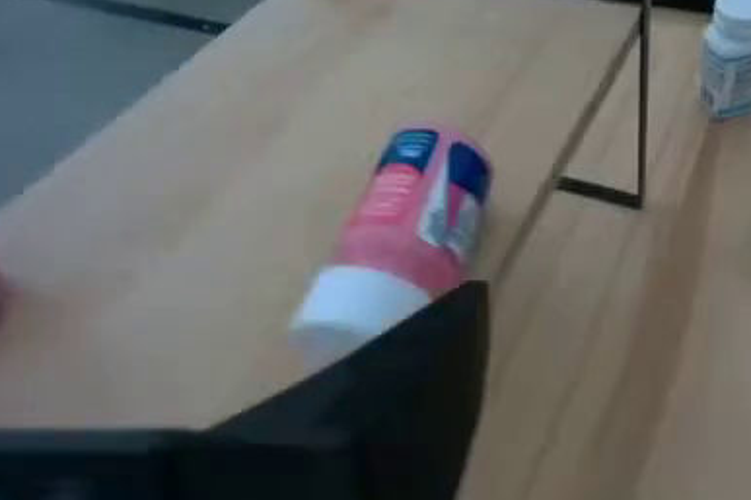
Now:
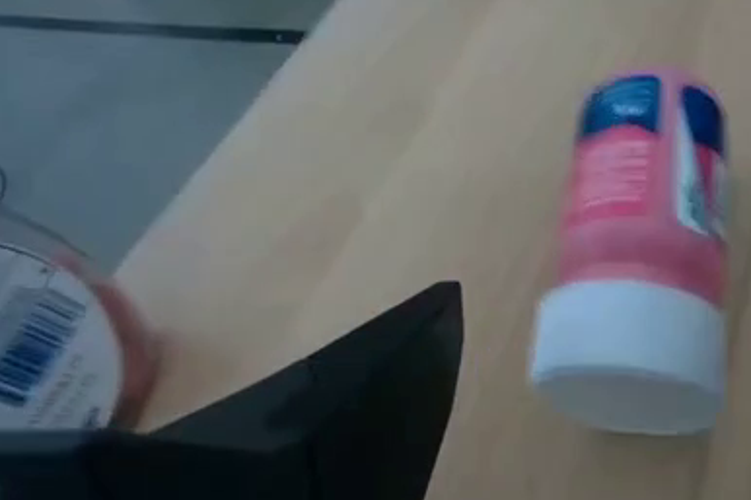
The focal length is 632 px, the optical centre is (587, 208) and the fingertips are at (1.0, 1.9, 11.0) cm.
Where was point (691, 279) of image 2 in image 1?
[418, 275]
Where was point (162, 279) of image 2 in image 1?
[21, 241]
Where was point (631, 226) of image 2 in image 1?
[383, 233]
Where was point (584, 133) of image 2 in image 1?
[381, 164]
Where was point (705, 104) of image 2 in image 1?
[470, 157]
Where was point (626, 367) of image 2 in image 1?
[336, 322]
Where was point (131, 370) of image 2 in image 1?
out of view
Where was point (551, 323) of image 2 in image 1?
[314, 293]
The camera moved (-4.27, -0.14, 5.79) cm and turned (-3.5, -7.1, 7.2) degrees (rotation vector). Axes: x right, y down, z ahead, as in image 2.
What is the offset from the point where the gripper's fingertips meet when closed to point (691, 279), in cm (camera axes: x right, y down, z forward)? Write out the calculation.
Match in image 1: (418, 275)
Lens distortion: small
Corrected for the turn = (418, 275) rotated by (3.5, 7.1, -7.2) degrees = (507, 250)
Disparity in x = 507 - 691 = -184 px
Pixels from centre = 507 - 587 = -80 px
Depth = (focal length * move right - pixels from centre * move ahead) / disparity = (632 * (-4.27) - (-80) * 5.79) / (-184) = (-2698.64 - (-463.2)) / (-184) = -2235.44 / (-184) = 12.1 cm
Right of the camera = (x - centre x) * depth / focal length = (691 - 587) * 12.1 / 632 = 2.0 cm
Down from the camera = (y - centre y) * depth / focal length = (279 - 208) * 12.1 / 632 = 1.4 cm
From the fingertips = (right, down, depth) - fingertips = (2.0, 1.4, 12.1) - (1.0, 1.9, 11.0) = (1.0, -0.5, 1.1) cm
Between the fingers? maybe
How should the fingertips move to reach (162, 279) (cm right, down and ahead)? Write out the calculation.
Match in image 1: (21, 241)
Lens distortion: small, but the shift is too small to rely on once the turn is undone
Depth by eye ≈ 19.6 cm
Right of the camera ≈ -13.4 cm
Down from the camera ≈ 2.2 cm
From the fingertips = (right, down, depth) - fingertips = (-13.4, 2.2, 19.6) - (1.0, 1.9, 11.0) = (-14.4, 0.3, 8.6) cm
Between the fingers? no
